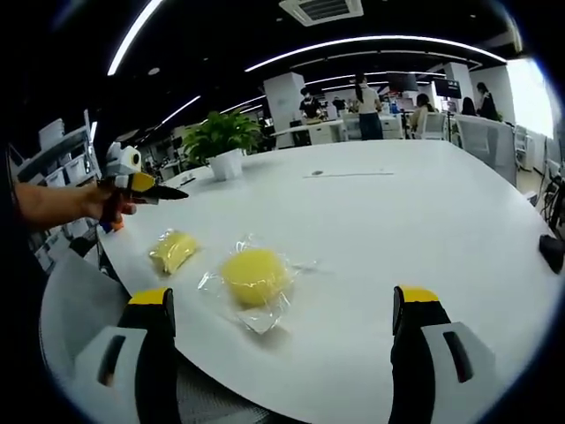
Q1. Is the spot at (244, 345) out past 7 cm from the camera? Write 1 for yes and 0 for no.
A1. 1

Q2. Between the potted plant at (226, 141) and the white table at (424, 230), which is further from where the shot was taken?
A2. The potted plant is the more distant one.

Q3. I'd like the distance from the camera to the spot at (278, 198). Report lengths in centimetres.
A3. It's about 51.0 cm away.

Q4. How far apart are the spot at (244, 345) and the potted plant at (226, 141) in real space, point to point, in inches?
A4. That's roughly 30.8 in.

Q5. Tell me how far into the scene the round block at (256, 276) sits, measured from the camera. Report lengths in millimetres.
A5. Approximately 213 mm.

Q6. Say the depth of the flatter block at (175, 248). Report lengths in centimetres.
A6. Approximately 31.3 cm.

